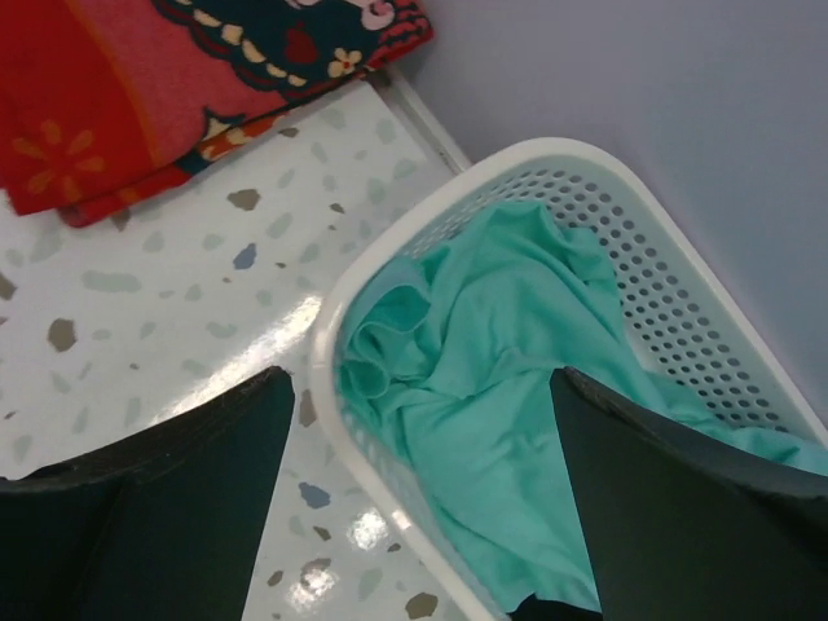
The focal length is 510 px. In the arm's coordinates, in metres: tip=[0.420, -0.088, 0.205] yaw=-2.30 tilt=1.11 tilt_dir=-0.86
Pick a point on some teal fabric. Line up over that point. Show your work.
Teal fabric: pixel (458, 333)
Spot straight below the gripper: (356, 404)
Gap right in the picture ≈ 0.064 m
Gap up in the picture ≈ 0.047 m
Picture right, in the arm's axes = (cos(yaw), sin(yaw)) = (cos(-2.30), sin(-2.30)) = (-0.666, -0.746)
Picture up, in the arm's axes = (-sin(yaw), cos(yaw)) = (0.746, -0.666)
Move = gap right × picture right + gap up × picture up = 0.064 × (-0.666, -0.746) + 0.047 × (0.746, -0.666) = (-0.008, -0.079) m
Goal = tip + move = (0.420, -0.088) + (-0.008, -0.079) = (0.412, -0.167) m
Length of the move = √((-0.008)² + (-0.079)²) = 0.079 m
Lined up already (within 0.02 m)? 0.079 ≥ 0.02, so no
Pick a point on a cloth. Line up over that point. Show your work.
Cloth: pixel (127, 96)
Spot straight below the gripper: (356, 404)
Gap right in the picture ≈ -0.131 m
Gap up in the picture ≈ 0.162 m
Picture right, in the arm's axes = (cos(yaw), sin(yaw)) = (cos(-2.30), sin(-2.30)) = (-0.666, -0.746)
Picture up, in the arm's axes = (-sin(yaw), cos(yaw)) = (0.746, -0.666)
Move = gap right × picture right + gap up × picture up = -0.131 × (-0.666, -0.746) + 0.162 × (0.746, -0.666) = (0.208, -0.010) m
Goal = tip + move = (0.420, -0.088) + (0.208, -0.010) = (0.628, -0.098) m
Length of the move = √(0.208² + (-0.010)²) = 0.208 m
Lined up already (within 0.02 m)? 0.208 ≥ 0.02, so no
